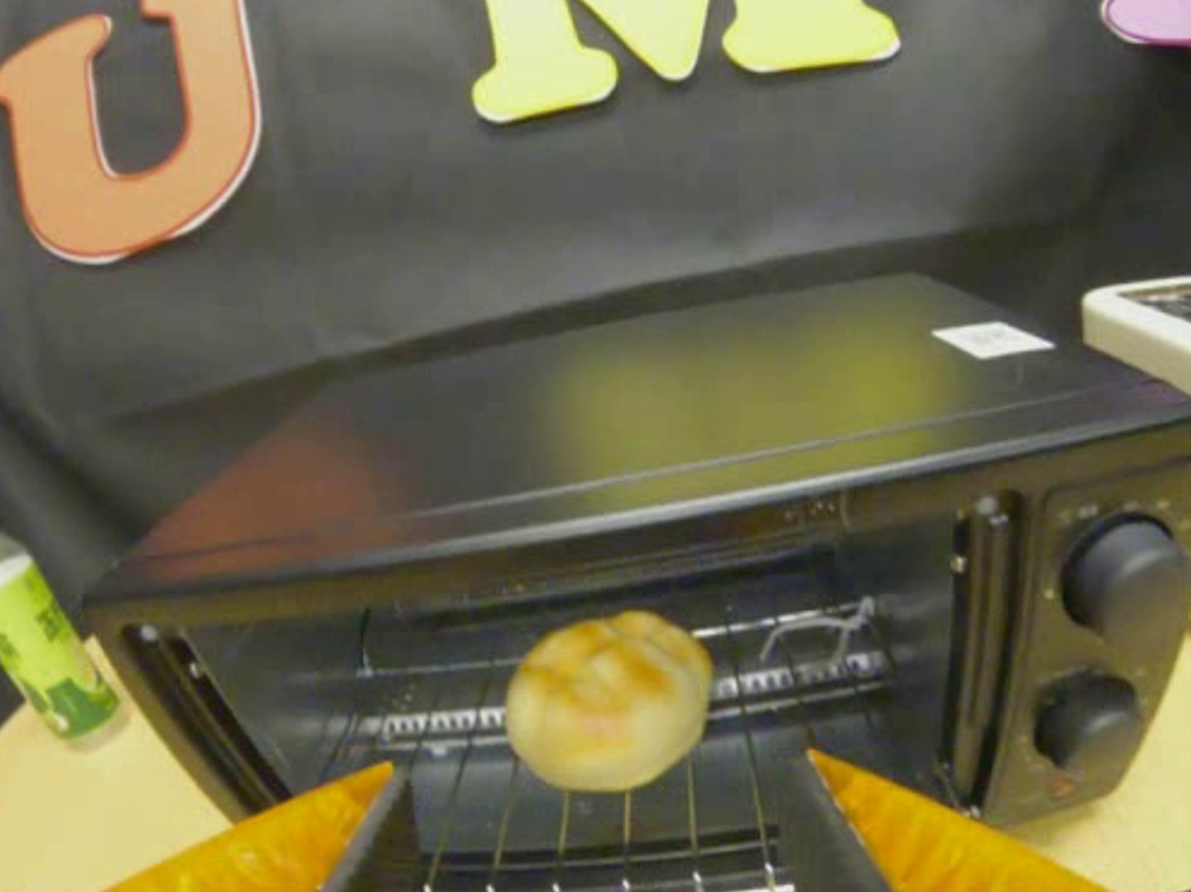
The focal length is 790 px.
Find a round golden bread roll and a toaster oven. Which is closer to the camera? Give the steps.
Round golden bread roll: at (607, 700), depth ≈ 22.8 cm
Toaster oven: at (658, 556), depth ≈ 17.5 cm
Compare the depths: 17.5 < 22.8
Answer: toaster oven
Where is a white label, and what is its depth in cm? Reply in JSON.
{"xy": [992, 340], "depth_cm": 22.8}
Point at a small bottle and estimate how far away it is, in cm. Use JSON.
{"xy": [27, 616], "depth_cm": 38.1}
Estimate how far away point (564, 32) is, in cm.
50.9
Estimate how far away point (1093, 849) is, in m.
0.223
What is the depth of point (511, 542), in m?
0.175
